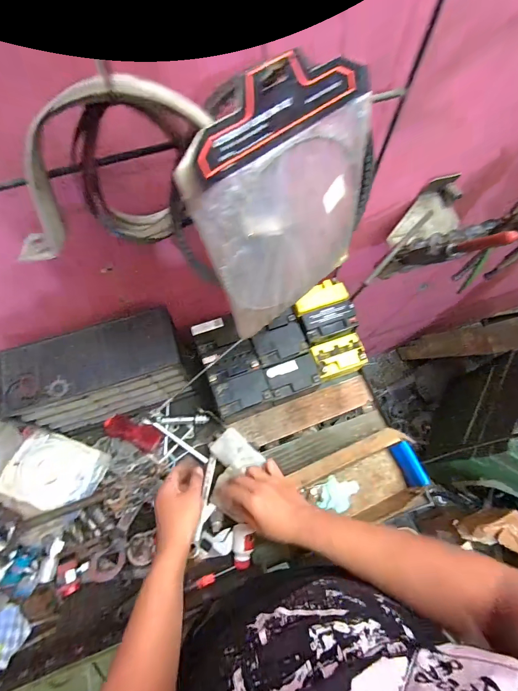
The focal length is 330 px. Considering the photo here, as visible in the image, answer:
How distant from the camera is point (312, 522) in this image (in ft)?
1.546

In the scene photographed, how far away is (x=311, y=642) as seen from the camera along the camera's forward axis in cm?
29.6

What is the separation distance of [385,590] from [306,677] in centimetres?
17.9

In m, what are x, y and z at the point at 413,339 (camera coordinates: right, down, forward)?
(0.691, -0.028, 1.452)

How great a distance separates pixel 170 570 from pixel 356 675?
0.264 m

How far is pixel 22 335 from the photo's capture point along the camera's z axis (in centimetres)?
62.5

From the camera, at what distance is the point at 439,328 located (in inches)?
54.93

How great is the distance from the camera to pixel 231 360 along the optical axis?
0.674 meters

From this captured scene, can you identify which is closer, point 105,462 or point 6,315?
point 6,315

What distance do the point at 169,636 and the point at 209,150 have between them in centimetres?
52.0

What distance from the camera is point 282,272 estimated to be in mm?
381

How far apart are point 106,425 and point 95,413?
2.82 inches

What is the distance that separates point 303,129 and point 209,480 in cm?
61.2

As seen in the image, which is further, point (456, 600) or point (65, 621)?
point (65, 621)

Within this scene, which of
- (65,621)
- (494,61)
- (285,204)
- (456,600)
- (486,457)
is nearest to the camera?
(285,204)

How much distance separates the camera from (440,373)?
1.407 m

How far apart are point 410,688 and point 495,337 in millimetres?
1236

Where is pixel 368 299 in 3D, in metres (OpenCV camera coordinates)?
(0.509, -0.213, 1.521)

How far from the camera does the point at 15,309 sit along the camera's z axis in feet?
1.906

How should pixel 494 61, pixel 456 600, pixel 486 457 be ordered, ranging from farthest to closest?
pixel 486 457, pixel 494 61, pixel 456 600

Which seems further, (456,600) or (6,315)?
(6,315)

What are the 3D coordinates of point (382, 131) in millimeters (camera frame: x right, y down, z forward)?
(165, -285, 433)

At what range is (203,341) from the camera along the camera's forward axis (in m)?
0.689
